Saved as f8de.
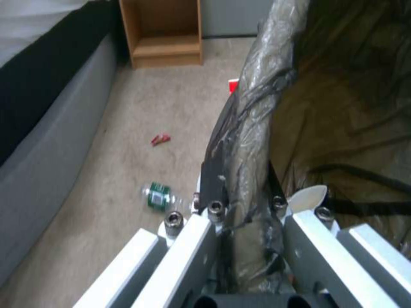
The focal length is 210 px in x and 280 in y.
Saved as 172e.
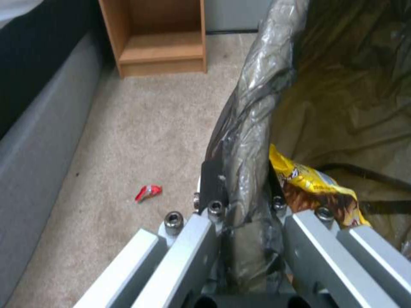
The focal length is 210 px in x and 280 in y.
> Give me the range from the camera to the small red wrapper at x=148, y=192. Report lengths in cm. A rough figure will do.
60
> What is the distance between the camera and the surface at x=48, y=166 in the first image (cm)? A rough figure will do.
59
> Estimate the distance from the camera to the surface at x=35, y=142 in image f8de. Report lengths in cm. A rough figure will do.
55
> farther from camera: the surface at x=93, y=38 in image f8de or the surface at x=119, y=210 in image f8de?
surface at x=93, y=38 in image f8de
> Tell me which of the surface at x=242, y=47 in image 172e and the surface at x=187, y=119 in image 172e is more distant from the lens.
surface at x=242, y=47 in image 172e
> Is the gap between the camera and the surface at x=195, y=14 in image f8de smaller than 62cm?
No
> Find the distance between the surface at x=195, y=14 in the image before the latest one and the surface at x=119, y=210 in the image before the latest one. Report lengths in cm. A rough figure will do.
107
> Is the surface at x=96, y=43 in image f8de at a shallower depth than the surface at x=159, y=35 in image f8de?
Yes
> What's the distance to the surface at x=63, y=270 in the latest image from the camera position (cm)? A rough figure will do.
49
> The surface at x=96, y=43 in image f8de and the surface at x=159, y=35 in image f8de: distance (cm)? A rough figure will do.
51
